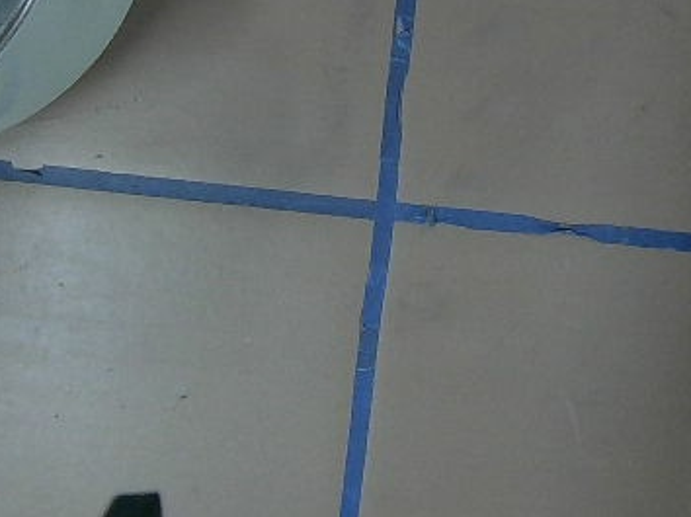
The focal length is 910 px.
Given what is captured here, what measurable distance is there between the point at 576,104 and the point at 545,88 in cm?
1.8

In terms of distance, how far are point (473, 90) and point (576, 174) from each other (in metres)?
0.07

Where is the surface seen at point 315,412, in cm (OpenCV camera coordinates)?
(-1.6, 8.0, 48.2)

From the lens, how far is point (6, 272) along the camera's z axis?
469 mm

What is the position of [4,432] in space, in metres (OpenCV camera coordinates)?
(-0.177, 0.090, 0.488)

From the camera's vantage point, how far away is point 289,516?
494mm

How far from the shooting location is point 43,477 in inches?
19.38

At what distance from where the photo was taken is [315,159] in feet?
1.49

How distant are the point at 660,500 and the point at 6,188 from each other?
1.232 ft

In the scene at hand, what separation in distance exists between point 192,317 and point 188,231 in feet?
0.15

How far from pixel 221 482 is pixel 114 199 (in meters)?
0.16

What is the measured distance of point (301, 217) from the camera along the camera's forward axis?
1.510 ft

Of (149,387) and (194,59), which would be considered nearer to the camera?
(194,59)

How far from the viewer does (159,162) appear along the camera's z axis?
1.496 ft

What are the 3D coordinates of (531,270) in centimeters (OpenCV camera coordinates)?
(9.5, 0.6, 46.4)

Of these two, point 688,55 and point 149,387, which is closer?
point 688,55

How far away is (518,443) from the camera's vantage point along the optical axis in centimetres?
48.3

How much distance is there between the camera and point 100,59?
0.45 metres

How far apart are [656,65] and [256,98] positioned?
199 millimetres

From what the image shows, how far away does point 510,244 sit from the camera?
1.512 ft
